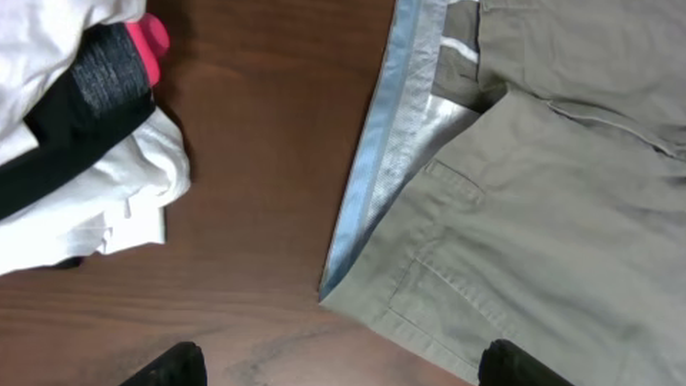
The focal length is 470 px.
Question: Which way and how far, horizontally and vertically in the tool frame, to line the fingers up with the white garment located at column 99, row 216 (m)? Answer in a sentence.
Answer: The in-plane displacement from the gripper axis to the white garment located at column 99, row 216 amounts to 0.156 metres left and 0.065 metres down.

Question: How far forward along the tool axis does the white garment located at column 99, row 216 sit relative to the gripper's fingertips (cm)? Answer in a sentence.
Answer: The axial distance from the jaws to the white garment located at column 99, row 216 is 18.7 centimetres.

